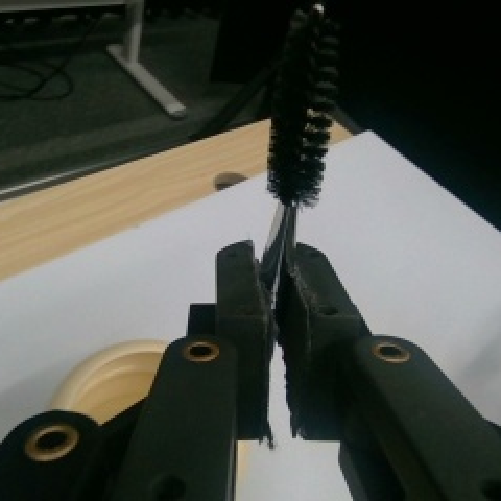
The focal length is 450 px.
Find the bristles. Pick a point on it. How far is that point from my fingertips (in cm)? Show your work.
Where the fingertips would meet: at (266, 280), depth ≈ 11.4 cm
Bristles: at (301, 115), depth ≈ 8.8 cm
Ahead = object depth - fingertip depth = 8.8 - 11.4 = -2.6 cm
Right of the fingertips ≈ 0.5 cm
Down from the fingertips ≈ -3.4 cm
Total distance = sqrt(ahead^2 + right^2 + down^2) = sqrt((-2.6)^2 + 0.5^2 + (-3.4)^2) = 4.3 cm
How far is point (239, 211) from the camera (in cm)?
47.0
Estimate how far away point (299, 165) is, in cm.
9.1
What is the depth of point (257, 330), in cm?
8.0
